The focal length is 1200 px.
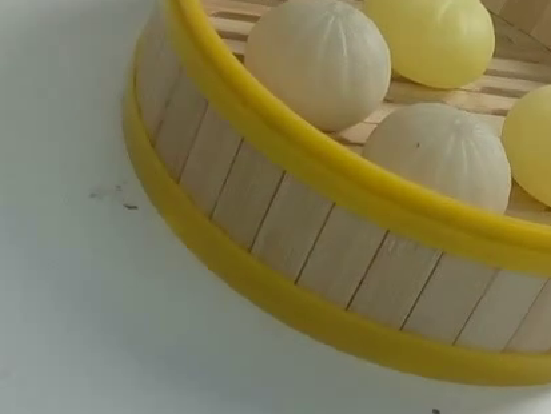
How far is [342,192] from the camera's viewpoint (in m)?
0.359

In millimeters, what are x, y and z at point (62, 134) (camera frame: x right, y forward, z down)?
(-75, 425, -26)

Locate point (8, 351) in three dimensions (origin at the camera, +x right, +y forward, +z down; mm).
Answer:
(-76, 346, 41)

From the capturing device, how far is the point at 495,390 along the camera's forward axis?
403mm

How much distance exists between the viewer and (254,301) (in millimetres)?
394

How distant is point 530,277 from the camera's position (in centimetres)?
36.8

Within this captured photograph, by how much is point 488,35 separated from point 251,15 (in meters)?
0.094

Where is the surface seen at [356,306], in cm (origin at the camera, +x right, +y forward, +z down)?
(2.6, 38.2, 3.2)

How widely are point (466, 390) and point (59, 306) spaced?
0.446 feet

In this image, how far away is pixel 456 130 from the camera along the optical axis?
0.395m

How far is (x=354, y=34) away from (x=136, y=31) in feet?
0.361

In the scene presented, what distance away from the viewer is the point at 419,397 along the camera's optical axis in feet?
1.272

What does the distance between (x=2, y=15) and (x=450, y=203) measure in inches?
8.10

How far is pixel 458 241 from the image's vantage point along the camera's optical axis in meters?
0.358

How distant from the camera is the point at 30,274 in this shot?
14.64 inches

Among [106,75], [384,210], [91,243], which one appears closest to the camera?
[384,210]

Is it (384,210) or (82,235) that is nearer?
(384,210)

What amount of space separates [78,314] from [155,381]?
0.032 m

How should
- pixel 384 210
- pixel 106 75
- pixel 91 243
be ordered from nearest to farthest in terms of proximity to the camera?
pixel 384 210 < pixel 91 243 < pixel 106 75

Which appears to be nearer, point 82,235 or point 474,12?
point 82,235

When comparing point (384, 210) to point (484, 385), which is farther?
point (484, 385)

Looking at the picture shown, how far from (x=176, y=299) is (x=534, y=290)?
0.112 metres

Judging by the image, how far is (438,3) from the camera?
0.459m
